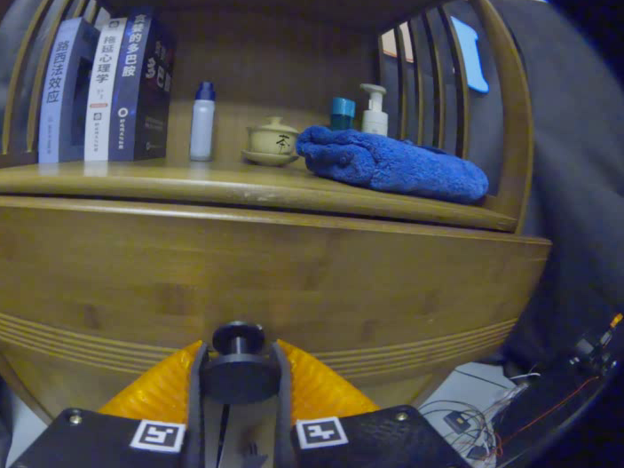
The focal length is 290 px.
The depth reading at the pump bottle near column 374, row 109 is 0.456 m.
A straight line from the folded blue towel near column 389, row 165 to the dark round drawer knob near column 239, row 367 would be 0.198 m long.
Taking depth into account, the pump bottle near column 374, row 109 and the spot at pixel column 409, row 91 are 0.080 m apart.
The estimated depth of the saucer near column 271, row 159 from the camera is 0.397 m.
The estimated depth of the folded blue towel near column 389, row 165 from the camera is 0.228 m.
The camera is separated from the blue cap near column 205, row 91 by 0.351 m.
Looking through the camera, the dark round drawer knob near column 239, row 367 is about 0.108 m away.
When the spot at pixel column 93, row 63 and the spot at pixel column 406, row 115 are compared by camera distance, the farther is the spot at pixel column 406, row 115.
